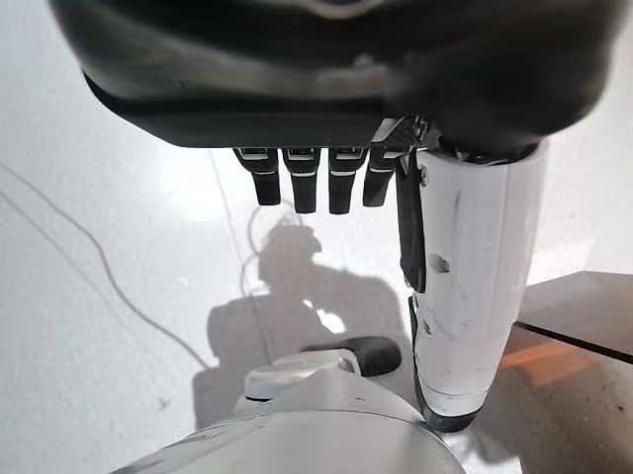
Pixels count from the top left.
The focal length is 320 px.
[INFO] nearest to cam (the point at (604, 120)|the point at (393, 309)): the point at (393, 309)
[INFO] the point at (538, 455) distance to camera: 48.7 cm
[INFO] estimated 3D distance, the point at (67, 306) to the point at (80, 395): 12.9 cm
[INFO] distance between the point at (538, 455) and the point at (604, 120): 66.0 cm
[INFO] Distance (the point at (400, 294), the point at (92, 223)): 50.4 cm
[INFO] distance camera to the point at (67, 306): 47.8 cm
